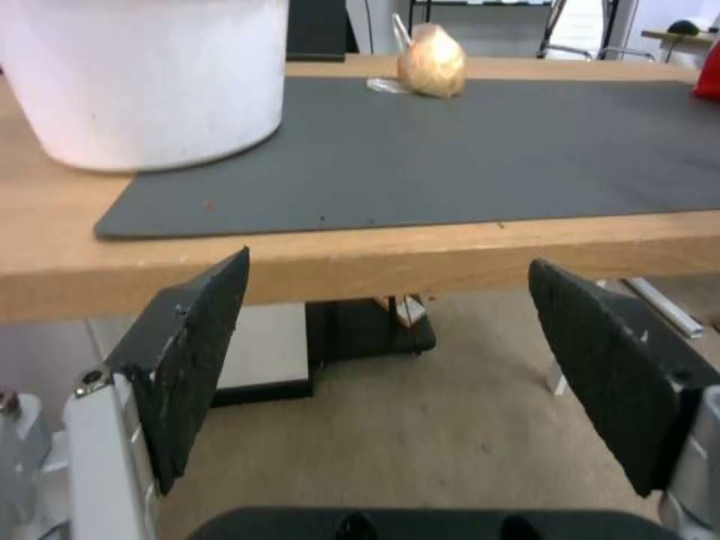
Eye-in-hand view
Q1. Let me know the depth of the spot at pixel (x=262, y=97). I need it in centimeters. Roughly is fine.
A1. 29 cm

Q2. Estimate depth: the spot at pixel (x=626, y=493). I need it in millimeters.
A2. 990 mm

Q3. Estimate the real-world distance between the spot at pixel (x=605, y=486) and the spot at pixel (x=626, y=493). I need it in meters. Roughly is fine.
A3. 0.05 m

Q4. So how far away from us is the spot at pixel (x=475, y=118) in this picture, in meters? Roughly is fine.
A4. 0.40 m

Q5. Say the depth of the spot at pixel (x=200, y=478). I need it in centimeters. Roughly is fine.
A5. 97 cm

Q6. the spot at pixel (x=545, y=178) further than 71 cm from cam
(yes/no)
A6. No

